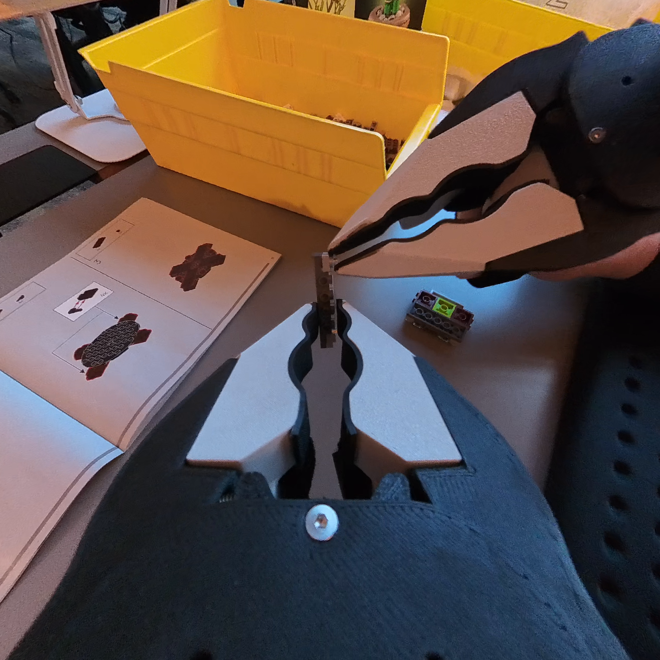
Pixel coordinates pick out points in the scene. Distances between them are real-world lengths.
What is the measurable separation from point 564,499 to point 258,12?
0.55m

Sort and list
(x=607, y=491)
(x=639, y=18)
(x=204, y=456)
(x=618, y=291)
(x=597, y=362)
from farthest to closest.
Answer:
(x=639, y=18) > (x=618, y=291) > (x=597, y=362) > (x=607, y=491) > (x=204, y=456)

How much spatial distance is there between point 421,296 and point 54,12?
237.1 cm

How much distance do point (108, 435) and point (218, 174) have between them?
0.27 metres

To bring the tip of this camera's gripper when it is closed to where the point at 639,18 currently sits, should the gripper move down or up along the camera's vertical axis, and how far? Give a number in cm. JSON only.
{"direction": "up", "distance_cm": 42.7}

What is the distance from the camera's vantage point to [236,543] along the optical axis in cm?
4.8

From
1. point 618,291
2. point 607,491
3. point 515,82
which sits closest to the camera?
point 515,82

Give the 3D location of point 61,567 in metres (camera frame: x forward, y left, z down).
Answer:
(0.154, 0.149, 0.132)

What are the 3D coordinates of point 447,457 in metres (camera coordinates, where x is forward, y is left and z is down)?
(0.065, -0.027, 0.030)

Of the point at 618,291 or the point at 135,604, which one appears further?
the point at 618,291

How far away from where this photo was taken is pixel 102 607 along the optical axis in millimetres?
41

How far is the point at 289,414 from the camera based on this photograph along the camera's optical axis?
75 mm

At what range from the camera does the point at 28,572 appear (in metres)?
0.15

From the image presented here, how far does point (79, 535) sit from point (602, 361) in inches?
14.35

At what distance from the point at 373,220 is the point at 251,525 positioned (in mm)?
115

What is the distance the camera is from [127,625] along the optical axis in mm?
40

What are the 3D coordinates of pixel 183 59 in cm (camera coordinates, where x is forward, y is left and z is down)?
(31.5, 16.6, -30.7)

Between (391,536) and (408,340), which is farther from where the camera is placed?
(408,340)

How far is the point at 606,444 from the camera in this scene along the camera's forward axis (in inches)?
6.94

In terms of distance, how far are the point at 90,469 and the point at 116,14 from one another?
2.65 m

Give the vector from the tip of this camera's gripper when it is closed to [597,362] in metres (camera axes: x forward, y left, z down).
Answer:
(0.055, -0.201, 0.039)

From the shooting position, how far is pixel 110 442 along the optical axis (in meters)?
0.18

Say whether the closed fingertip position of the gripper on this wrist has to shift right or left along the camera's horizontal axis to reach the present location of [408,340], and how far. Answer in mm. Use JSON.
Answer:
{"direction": "right", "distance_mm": 66}

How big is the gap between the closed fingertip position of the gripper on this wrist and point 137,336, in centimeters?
16.8

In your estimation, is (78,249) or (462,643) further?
(78,249)

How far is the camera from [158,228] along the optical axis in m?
0.28

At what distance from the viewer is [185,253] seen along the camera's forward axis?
26.6cm
